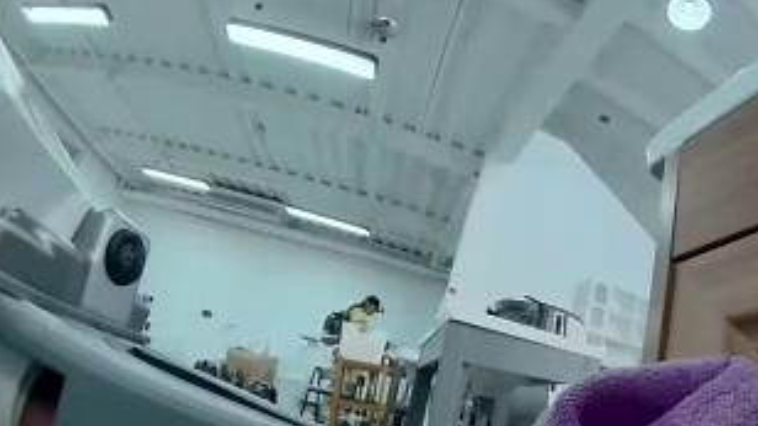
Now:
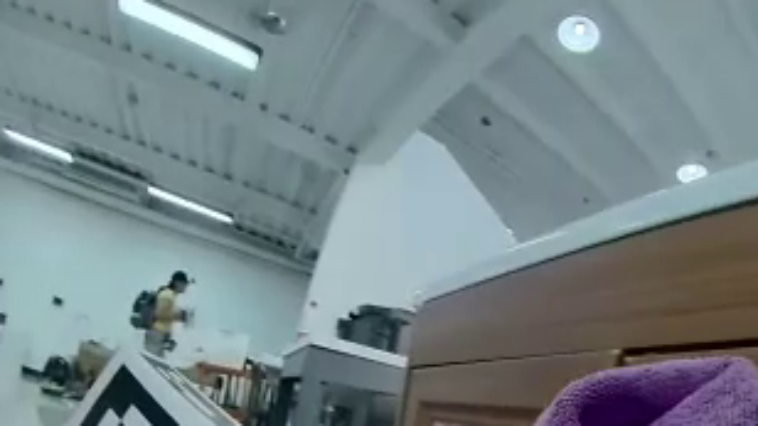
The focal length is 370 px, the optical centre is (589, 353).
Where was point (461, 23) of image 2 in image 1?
[576, 0]
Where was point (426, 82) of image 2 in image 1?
[548, 69]
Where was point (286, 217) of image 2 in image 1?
[421, 227]
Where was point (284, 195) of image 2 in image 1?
[417, 206]
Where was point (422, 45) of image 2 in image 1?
[539, 29]
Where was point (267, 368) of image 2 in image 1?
[404, 362]
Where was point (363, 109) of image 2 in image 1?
[485, 111]
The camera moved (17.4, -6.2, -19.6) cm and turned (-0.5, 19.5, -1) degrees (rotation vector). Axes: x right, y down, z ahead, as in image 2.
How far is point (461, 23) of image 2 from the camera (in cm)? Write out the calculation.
Match in image 1: (576, 0)
Lens distortion: too large to triangulate
Depth by eye ≈ 176.8 cm
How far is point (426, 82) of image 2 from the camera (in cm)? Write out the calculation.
Match in image 1: (548, 69)
Lens distortion: too large to triangulate
Depth by eye ≈ 202.8 cm
